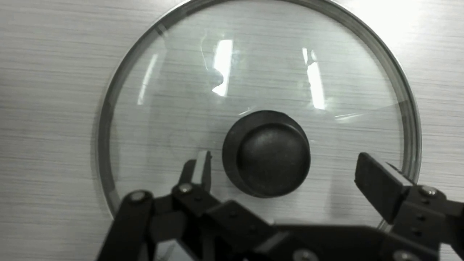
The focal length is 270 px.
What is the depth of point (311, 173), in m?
0.218
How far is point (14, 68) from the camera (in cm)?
20.3
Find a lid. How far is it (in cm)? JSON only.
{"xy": [232, 60], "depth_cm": 20.9}
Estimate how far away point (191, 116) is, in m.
0.211
